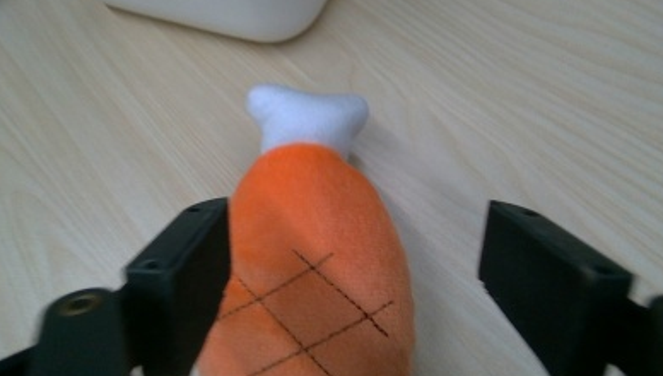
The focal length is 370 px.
Looking at this photo, what's the depth of the plush drumstick seen at (316,270)? (in cm) Round it. Number only.

12

What's the range from the camera to the spot at (571,243)? (in cm) Round it. Number only.

8

I want to know how far the spot at (651,269) is from the spot at (631,45). (in cm) Round it. Number only.

13

